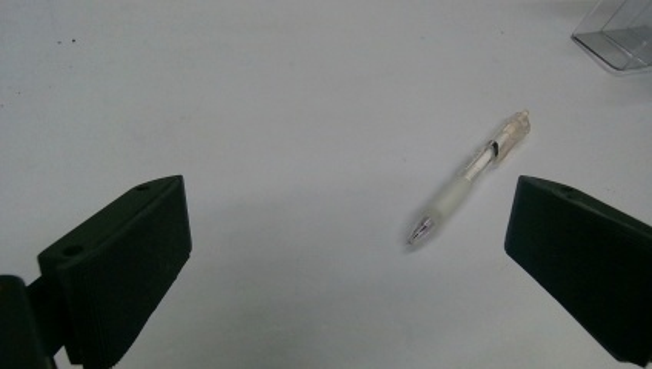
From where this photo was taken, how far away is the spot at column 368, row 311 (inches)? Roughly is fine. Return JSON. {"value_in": 6}
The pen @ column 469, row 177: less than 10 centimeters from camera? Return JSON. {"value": false}
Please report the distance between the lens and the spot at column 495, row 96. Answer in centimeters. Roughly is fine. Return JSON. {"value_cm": 26}
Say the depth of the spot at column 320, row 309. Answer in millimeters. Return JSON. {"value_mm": 149}
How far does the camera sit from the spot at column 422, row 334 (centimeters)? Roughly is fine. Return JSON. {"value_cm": 15}
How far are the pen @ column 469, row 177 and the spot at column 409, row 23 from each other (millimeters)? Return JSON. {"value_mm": 163}
